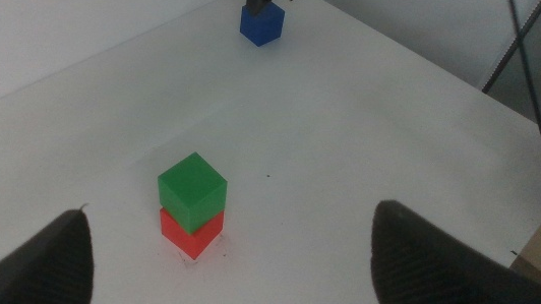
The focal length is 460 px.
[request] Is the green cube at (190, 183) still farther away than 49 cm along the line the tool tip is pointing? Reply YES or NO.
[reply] NO
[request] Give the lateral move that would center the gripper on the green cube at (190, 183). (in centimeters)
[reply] left: 2.9
